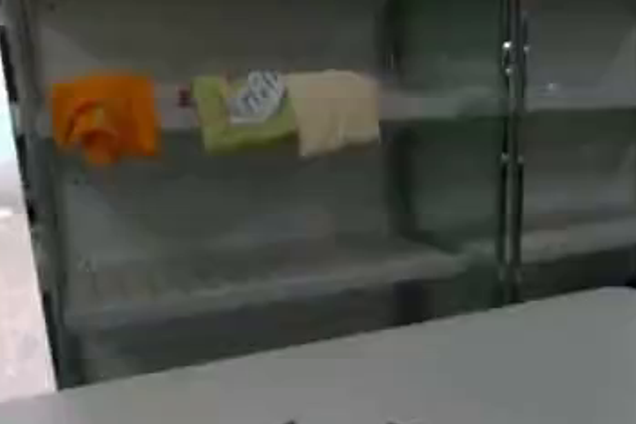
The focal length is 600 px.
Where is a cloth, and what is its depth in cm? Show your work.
Position in the image: (102, 104)
Opposite edges: (53, 119), (156, 119)
Apparent size = 156 - 53 = 103 px
Real size ≈ 17.9 cm
Depth = focal length · real size / apparent size = 600 · 17.9 / 103 = 104.3 cm
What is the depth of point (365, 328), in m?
1.755
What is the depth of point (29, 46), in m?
1.350
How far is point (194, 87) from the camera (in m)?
1.142
